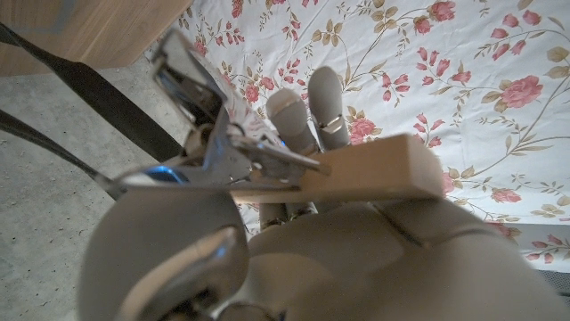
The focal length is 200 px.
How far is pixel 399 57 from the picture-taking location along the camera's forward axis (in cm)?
41.7

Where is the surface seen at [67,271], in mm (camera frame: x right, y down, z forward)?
(-589, 269, 548)

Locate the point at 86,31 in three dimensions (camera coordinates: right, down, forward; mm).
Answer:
(-468, -297, 479)

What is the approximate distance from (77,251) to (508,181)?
1086 millimetres

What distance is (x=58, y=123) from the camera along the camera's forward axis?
0.577 meters

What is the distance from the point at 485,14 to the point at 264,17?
1.443ft

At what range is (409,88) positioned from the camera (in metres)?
0.431

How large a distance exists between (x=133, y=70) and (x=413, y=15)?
91.1cm

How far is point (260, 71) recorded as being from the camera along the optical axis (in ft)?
1.883

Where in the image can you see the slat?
[365, 171]

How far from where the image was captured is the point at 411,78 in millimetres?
421

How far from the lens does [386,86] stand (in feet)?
1.470

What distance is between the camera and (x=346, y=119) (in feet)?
1.705

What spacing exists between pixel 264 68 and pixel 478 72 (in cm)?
47.1

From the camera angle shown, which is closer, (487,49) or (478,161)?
(487,49)

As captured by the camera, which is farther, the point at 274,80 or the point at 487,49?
the point at 274,80

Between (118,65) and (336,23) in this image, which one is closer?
(336,23)

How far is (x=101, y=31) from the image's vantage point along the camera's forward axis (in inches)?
19.80
